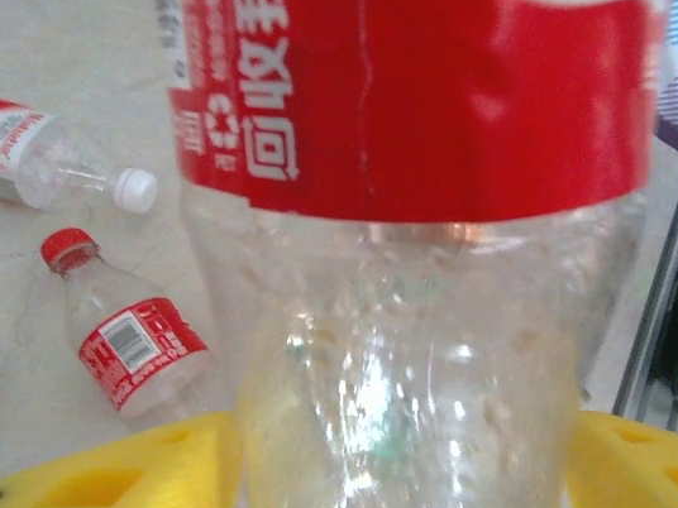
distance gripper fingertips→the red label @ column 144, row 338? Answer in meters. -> 0.247
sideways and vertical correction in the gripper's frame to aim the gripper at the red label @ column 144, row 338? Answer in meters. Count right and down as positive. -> [-0.149, 0.101]
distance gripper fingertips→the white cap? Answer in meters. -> 0.336
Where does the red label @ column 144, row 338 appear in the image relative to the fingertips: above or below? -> above
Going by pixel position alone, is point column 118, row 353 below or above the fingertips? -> above
